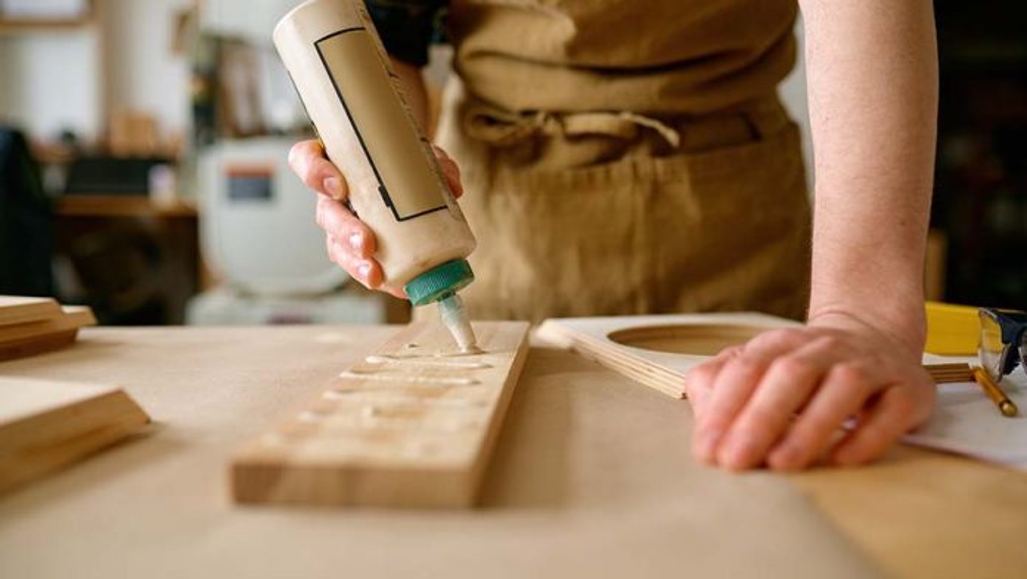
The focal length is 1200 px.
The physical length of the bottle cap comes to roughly 4 centimetres.
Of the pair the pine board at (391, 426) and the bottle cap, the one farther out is the bottle cap.
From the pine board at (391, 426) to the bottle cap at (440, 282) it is 16 centimetres.
